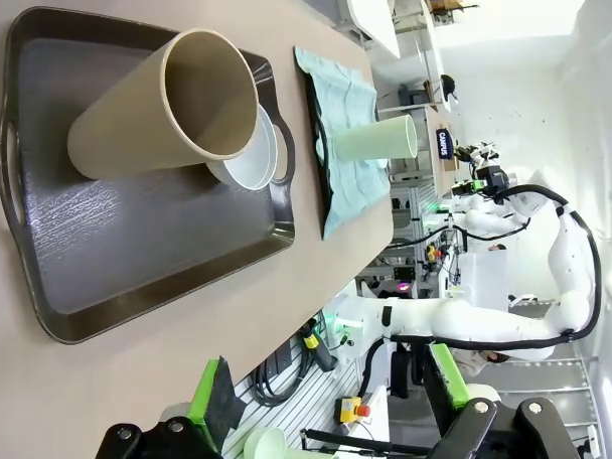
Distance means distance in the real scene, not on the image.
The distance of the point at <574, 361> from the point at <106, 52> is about 205.6 inches.
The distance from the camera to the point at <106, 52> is 11.7 inches.
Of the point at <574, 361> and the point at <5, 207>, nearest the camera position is the point at <5, 207>.
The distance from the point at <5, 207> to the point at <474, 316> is 36.6 inches.
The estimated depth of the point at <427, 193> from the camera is 100.7 inches.
